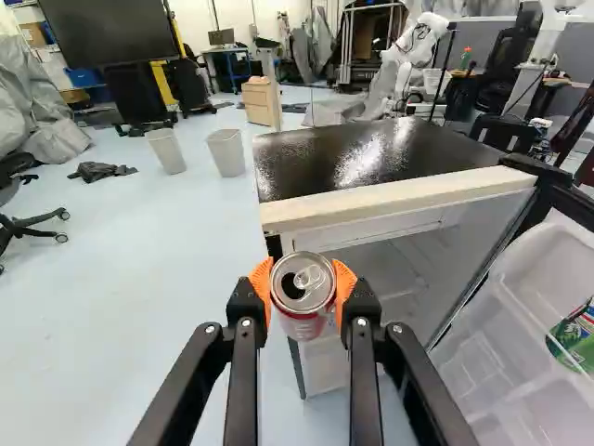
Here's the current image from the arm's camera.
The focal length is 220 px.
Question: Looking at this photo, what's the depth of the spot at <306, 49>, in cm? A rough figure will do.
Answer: About 638 cm.

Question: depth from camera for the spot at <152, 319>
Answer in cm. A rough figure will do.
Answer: I'd estimate 106 cm.

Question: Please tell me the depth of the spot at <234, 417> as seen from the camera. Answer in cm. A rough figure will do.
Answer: Estimated at 8 cm.

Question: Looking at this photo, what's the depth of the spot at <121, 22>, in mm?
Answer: The depth is 2609 mm.

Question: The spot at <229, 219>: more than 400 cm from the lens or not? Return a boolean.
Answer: False

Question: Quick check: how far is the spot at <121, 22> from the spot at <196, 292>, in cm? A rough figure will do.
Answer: Straight line: 366 cm.

